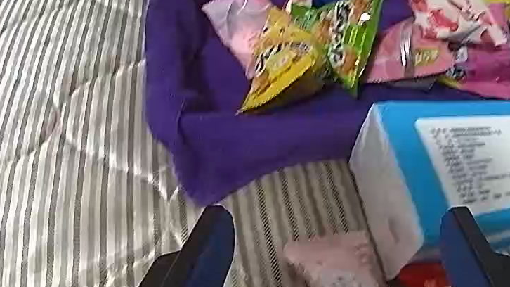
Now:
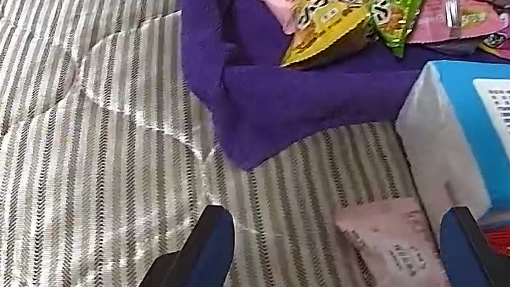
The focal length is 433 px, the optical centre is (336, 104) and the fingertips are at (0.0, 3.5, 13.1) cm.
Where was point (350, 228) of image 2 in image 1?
[297, 261]
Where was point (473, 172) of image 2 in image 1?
[409, 211]
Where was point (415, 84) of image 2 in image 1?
[363, 125]
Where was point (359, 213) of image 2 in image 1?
[307, 247]
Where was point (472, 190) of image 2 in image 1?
[409, 227]
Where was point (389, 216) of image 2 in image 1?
[336, 249]
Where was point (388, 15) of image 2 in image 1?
[342, 57]
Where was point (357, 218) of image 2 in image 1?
[304, 252]
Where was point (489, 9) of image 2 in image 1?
[443, 47]
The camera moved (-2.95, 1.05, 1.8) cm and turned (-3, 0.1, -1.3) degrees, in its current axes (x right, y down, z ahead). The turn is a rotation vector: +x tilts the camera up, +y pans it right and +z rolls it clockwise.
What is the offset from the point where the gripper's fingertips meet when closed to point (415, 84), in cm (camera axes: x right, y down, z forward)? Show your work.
In image 1: (363, 125)
Lens distortion: small
With the camera's turn undone = (363, 125) rotated by (3, -0.1, 1.3) degrees = (362, 103)
Parallax in x = 362 - 415 = -53 px
Pixels from centre = 362 - 336 = 26 px
Depth = (focal length * move right - pixels from centre * move ahead) / parallax = (433 * (-2.95) - 26 * 1.8) / (-53) = (-1277.35 - 46.8) / (-53) = -1324.15 / (-53) = 25.0 cm
Right of the camera = (x - centre x) * depth / focal length = (415 - 336) * 25.0 / 433 = 4.6 cm
Down from the camera = (y - centre y) * depth / focal length = (84 - 104) * 25.0 / 433 = -1.2 cm
From the fingertips = (right, down, depth) - fingertips = (4.6, -1.2, 25.0) - (0.0, 3.5, 13.1) = (4.6, -4.7, 11.9) cm
Would closing now pinch that exact spot? no
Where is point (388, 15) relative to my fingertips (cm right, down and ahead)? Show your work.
In image 1: (342, 57)
Lens distortion: small
With the camera's turn undone = (342, 57) rotated by (3, -0.1, 1.3) degrees = (343, 34)
Parallax in x = 343 - 388 = -45 px
Pixels from centre = 343 - 336 = 7 px
Depth = (focal length * move right - pixels from centre * move ahead) / parallax = (433 * (-2.95) - 7 * 1.8) / (-45) = (-1277.35 - 12.6) / (-45) = -1289.95 / (-45) = 28.7 cm
Right of the camera = (x - centre x) * depth / focal length = (388 - 336) * 28.7 / 433 = 3.4 cm
Down from the camera = (y - centre y) * depth / focal length = (15 - 104) * 28.7 / 433 = -5.9 cm
From the fingertips = (right, down, depth) - fingertips = (3.4, -5.9, 28.7) - (0.0, 3.5, 13.1) = (3.4, -9.4, 15.6) cm
Would closing now pinch that exact spot? no
